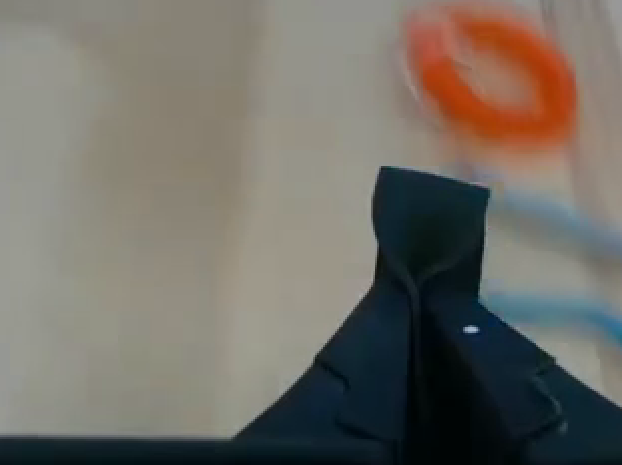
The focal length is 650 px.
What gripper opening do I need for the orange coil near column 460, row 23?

about 2.0 inches

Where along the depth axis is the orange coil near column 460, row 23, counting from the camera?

about 8.6 inches

